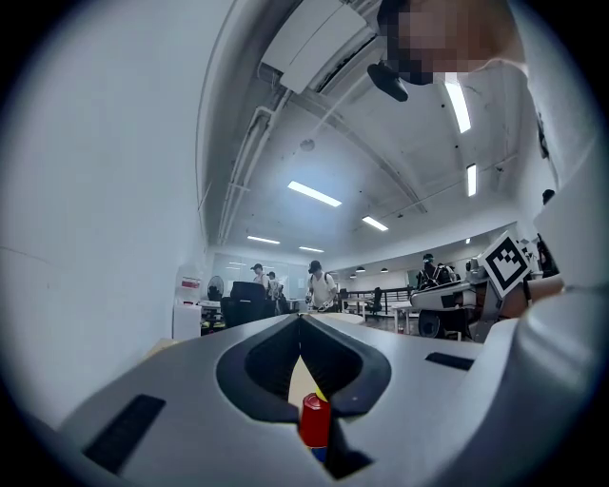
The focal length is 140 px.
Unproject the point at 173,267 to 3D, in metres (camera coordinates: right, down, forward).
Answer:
(-1.232, 0.235, 1.104)

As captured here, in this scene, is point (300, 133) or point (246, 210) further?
point (246, 210)

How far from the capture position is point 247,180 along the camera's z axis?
212.8 cm

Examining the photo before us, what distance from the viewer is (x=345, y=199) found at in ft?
13.017

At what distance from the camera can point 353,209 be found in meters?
4.437

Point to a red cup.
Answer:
(315, 419)

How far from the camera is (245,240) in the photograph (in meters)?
5.309

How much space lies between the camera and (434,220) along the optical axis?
375.4 cm

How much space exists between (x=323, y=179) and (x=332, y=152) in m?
0.787

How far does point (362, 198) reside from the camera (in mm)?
3877

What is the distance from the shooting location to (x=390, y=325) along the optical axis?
3.458m

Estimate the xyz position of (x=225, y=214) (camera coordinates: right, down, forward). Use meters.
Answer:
(-1.709, -0.658, 3.001)

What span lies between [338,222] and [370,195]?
174.8cm

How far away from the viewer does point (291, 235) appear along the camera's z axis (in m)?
6.201

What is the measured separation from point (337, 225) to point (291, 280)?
2.859 m

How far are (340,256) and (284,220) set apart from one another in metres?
2.892

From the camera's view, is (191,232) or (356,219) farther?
(356,219)

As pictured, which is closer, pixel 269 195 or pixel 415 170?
pixel 415 170
